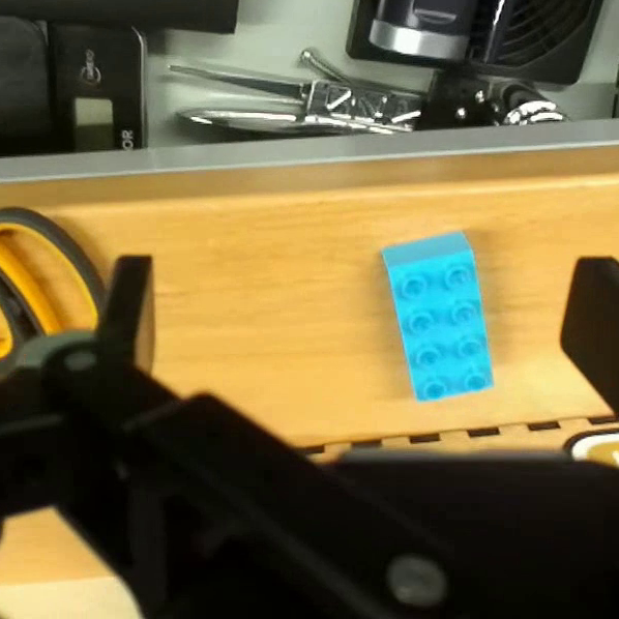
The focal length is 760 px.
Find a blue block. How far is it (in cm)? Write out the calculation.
Position in the image: (438, 316)
Edges: (398, 327), (483, 308)
Apparent span = √((483 − 398)² + (327 − 308)²) = 87 px
Physical span ≈ 3.5 cm
Depth = focal length × physical span ÷ apparent span = 760 × 3.5 ÷ 87 = 30.6 cm
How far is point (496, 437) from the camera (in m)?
0.362
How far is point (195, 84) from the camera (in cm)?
44.0
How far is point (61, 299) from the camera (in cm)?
33.0
